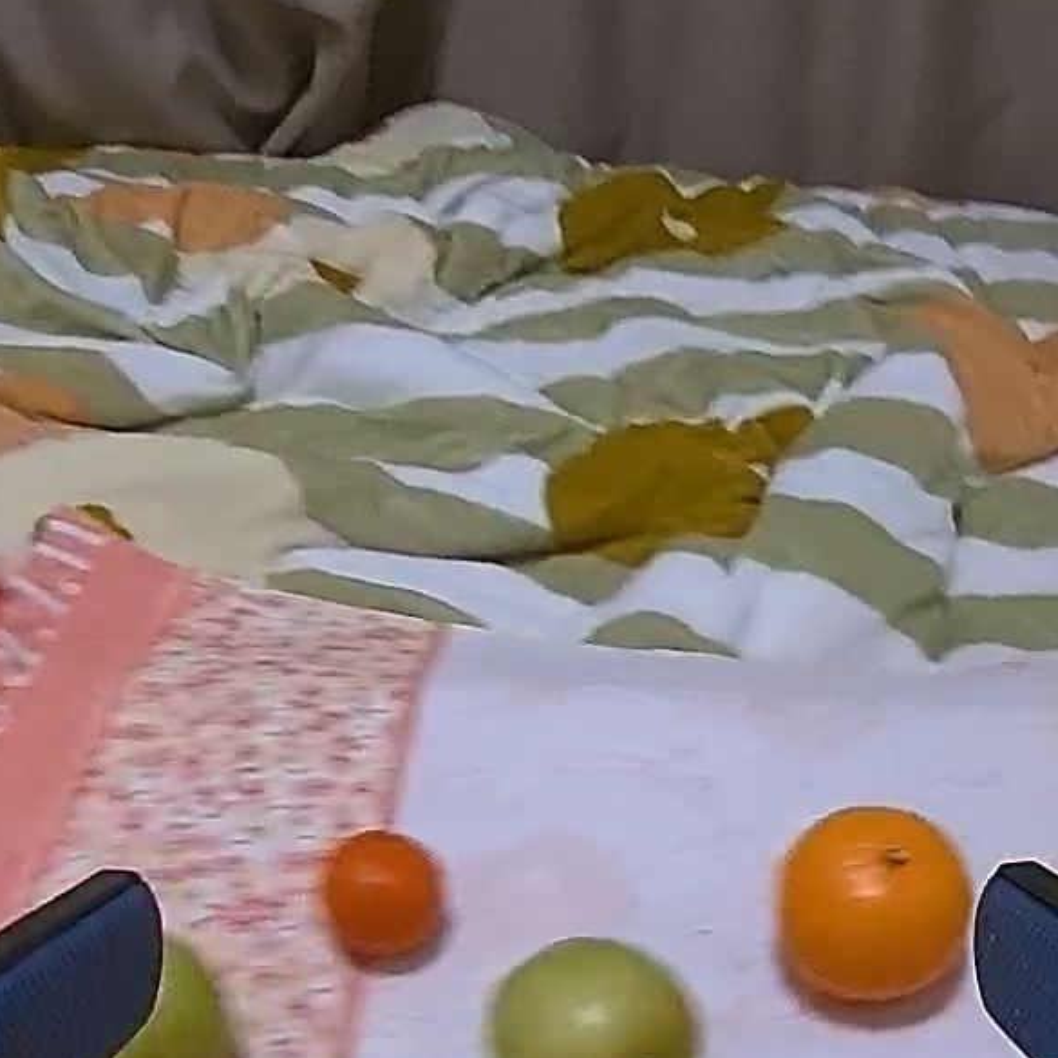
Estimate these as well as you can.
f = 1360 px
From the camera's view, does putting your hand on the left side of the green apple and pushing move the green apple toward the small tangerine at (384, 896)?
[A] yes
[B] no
[B] no

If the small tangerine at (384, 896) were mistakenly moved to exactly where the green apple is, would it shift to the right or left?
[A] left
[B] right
[B] right

